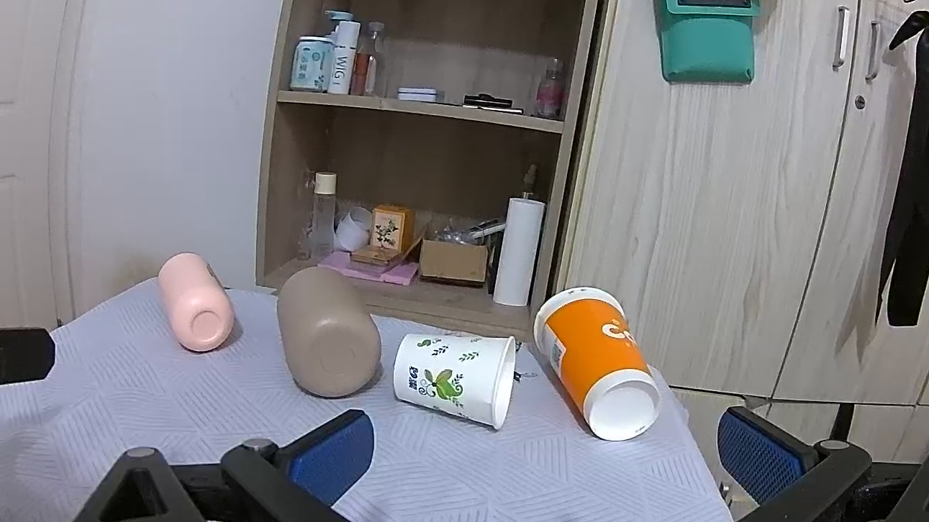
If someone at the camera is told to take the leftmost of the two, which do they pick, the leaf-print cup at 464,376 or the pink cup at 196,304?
The pink cup.
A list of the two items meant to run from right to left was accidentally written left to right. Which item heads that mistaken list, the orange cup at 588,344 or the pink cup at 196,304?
The pink cup.
